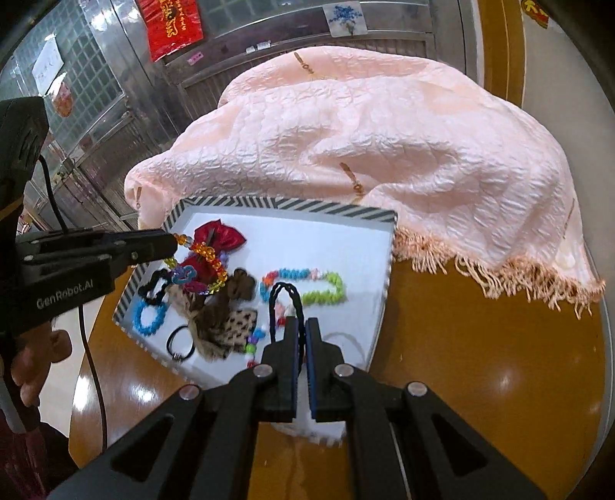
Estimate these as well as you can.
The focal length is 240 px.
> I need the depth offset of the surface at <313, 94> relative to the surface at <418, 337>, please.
10.2 centimeters
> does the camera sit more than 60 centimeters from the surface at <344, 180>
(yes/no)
no
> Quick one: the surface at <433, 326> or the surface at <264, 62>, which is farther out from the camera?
the surface at <264, 62>
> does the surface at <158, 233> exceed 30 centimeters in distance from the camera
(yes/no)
no
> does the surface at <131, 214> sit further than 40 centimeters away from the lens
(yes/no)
yes
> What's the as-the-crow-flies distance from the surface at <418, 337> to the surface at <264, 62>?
54.1 centimeters
